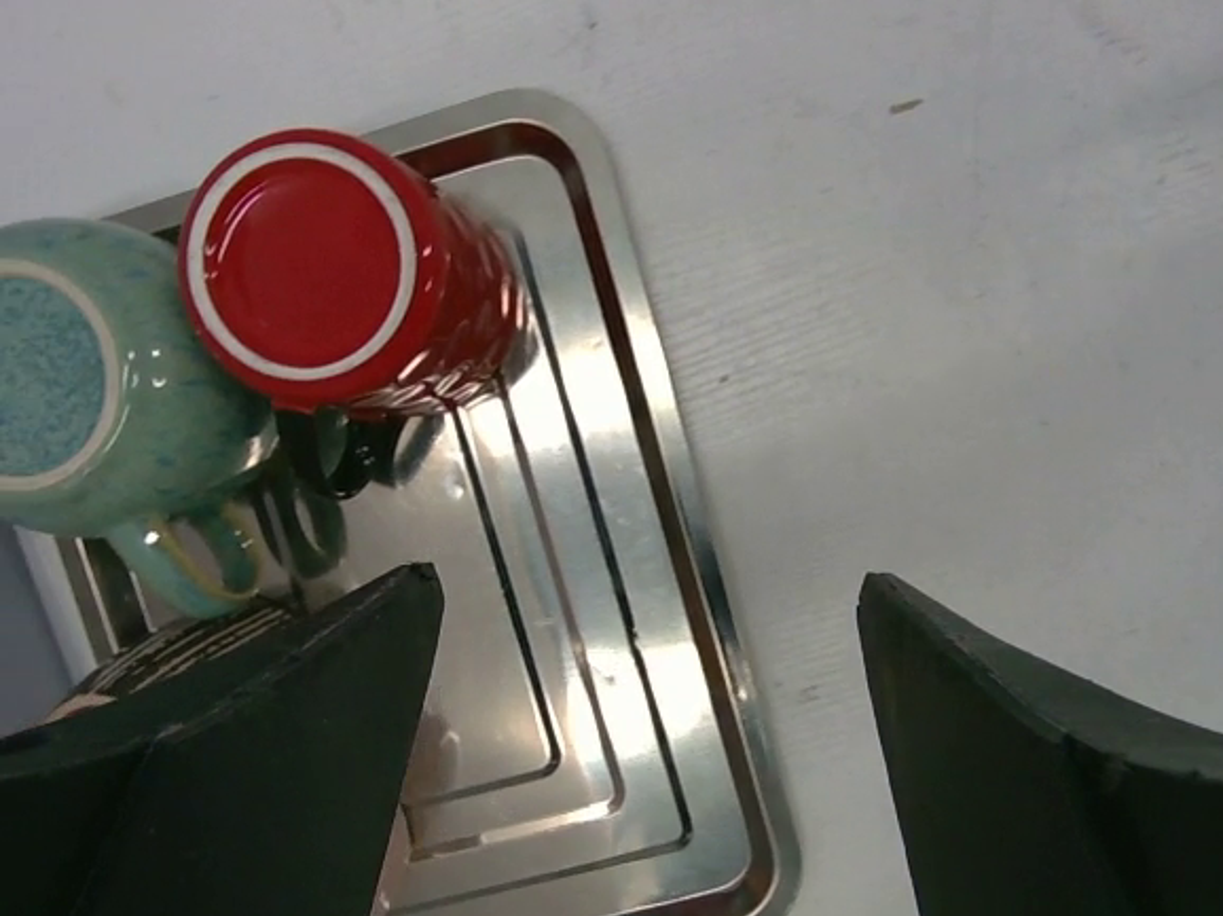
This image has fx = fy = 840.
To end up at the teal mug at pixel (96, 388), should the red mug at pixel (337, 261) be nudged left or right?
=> Left.
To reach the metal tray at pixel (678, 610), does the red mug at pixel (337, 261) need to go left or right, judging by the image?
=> Right.
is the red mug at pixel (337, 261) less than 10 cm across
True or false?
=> True.
